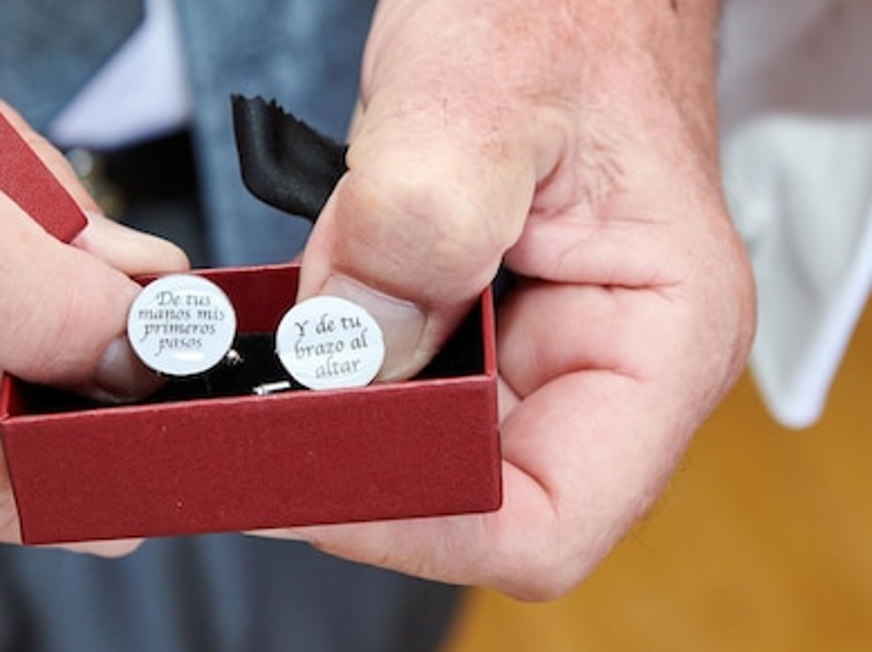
From where the picture was taken, the round white cufflink at (x=182, y=326) is about 34.4 cm away.
Judging by eye, the surface at (x=626, y=81) is 39.3 cm from the camera.
Judging by eye, the surface at (x=424, y=50) is 37.2 cm from the camera.
The 3D distance between the round white cufflink at (x=182, y=326) and the surface at (x=424, y=50) comes to 6.4 cm.
Looking through the camera, the surface at (x=346, y=476) is about 34.1 cm away.
